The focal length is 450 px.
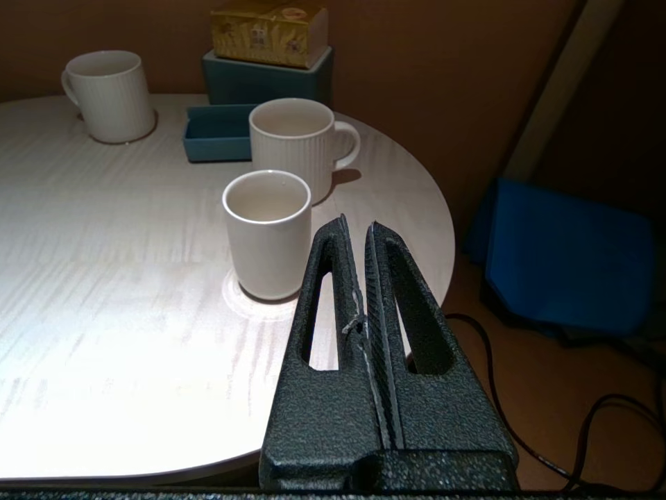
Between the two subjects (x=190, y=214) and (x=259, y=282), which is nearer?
(x=259, y=282)

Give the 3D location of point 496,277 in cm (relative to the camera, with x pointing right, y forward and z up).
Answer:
(26.5, 72.2, -4.4)

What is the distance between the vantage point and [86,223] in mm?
486

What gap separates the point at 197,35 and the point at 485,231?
0.57 meters

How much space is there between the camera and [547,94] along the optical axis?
717 millimetres

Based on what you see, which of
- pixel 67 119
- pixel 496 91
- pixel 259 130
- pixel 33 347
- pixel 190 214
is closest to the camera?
pixel 33 347

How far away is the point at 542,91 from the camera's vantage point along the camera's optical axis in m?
0.74

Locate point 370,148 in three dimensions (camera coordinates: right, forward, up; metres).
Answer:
(0.050, 0.595, 0.136)

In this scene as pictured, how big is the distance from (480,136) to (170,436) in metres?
0.71

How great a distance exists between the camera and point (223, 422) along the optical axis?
1.058ft

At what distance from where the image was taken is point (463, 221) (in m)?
0.94

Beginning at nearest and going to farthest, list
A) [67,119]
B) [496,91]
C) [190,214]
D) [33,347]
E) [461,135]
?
[33,347], [190,214], [67,119], [496,91], [461,135]

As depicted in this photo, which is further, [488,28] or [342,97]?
[342,97]

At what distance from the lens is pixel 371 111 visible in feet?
2.51

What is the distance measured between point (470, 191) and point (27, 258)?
74.8 cm

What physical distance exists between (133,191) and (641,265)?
29.91 inches

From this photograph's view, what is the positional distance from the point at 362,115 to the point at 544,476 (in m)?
0.60

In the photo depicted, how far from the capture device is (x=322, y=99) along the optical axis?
24.43 inches

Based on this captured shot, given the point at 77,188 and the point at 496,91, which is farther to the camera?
the point at 496,91

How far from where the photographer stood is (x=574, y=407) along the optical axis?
2.068ft

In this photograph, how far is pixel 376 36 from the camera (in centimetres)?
67.6

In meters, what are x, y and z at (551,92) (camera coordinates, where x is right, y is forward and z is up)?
(0.352, 0.714, 0.254)

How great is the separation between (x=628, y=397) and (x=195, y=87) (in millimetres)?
814
